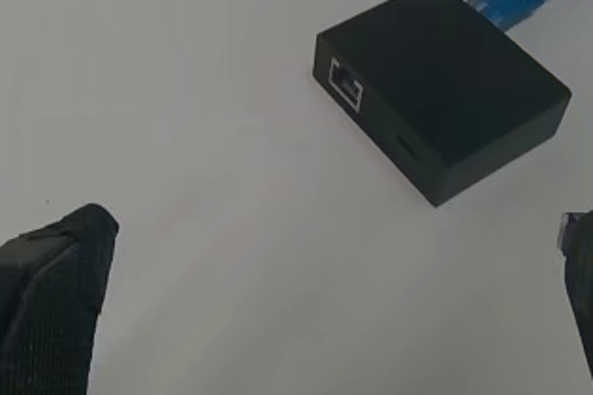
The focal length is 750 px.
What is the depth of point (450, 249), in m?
0.189
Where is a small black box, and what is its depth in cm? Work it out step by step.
Pixel: (439, 89)
Opposite edges: (372, 10), (511, 159)
Size in the image = sqrt((511 - 372)^2 + (159 - 10)^2) = 204 px
Physical size: about 5.8 cm
Distance from the camera = focal length * physical size / size in the image = 750 * 5.8 / 204 = 21.3 cm
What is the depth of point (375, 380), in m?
0.164
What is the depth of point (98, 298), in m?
0.098
